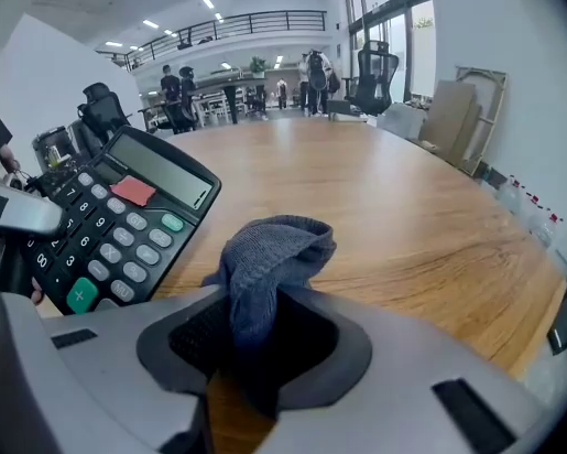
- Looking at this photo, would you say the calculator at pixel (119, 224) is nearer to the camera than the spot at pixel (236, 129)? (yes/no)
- yes
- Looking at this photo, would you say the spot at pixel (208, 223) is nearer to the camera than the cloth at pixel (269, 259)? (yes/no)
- no
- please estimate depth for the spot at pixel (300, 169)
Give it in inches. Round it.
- about 11 in
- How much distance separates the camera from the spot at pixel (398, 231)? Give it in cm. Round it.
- about 17 cm
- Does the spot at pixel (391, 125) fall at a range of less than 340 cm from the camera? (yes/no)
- yes
